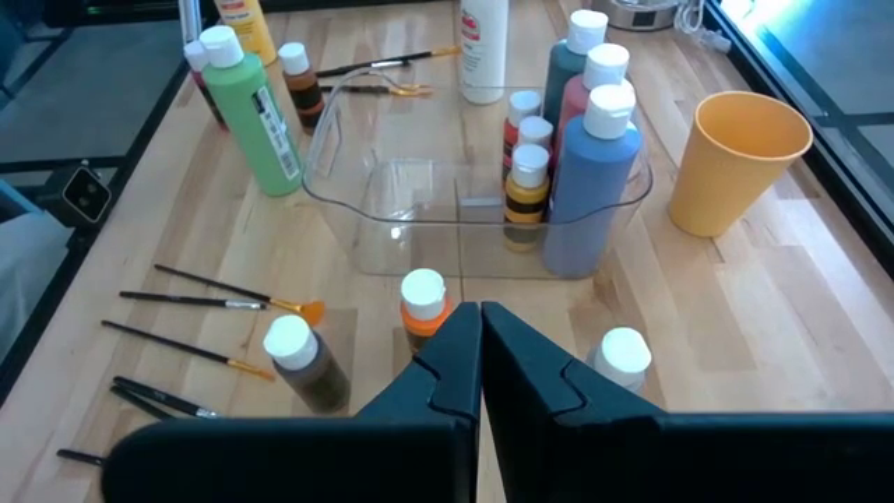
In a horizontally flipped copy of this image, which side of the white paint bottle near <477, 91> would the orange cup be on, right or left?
left
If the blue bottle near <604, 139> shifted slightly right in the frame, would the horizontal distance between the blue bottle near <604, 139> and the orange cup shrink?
yes
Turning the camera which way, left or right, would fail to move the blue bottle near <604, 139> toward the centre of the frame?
left
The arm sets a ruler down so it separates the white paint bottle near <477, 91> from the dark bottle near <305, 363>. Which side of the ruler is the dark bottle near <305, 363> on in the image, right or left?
left
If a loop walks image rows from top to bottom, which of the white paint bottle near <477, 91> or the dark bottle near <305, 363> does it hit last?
the dark bottle
